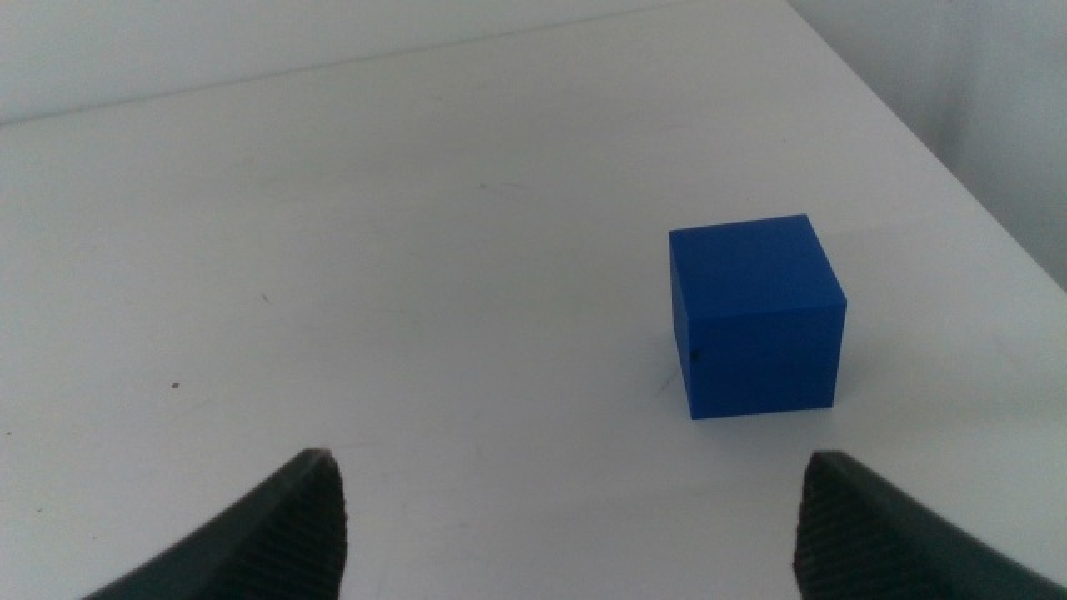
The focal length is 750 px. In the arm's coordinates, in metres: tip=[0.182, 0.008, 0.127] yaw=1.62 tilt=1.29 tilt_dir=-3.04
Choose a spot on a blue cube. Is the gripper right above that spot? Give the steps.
Blue cube: at (754, 314)
Spot straight below the gripper: below the picture
Error right in the picture ≈ 0.055 m
Error up in the picture ≈ 0.117 m
Picture right, in the arm's axes = (cos(yaw), sin(yaw)) = (cos(1.62), sin(1.62)) = (-0.049, 0.999)
Picture up, in the arm's axes = (-sin(yaw), cos(yaw)) = (-0.999, -0.049)
Move = error right · picture right + error up · picture up = 0.055 · (-0.049, 0.999) + 0.117 · (-0.999, -0.049) = (-0.120, 0.049) m
Target = tip + move = (0.182, 0.008) + (-0.120, 0.049) = (0.062, 0.057) m
Distance to move = √((-0.120)² + 0.049²) = 0.130 m
Lined up (within 0.02 m)? 0.130 ≥ 0.02, so no
